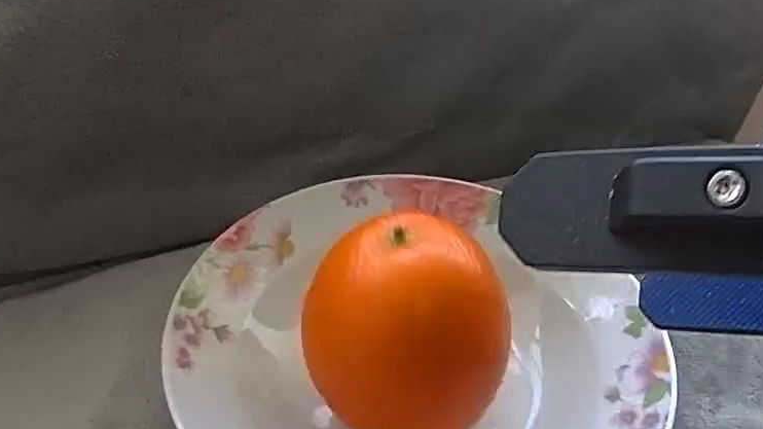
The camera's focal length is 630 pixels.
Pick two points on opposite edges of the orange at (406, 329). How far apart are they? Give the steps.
Actual size: about 6.2 cm
Endpoints: (310, 282), (503, 378)
Size in the image = sqrt((503 - 310)^2 + (378 - 282)^2) = 216 px
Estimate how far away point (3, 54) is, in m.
0.164
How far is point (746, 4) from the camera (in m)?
0.345
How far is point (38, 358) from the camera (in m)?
0.212
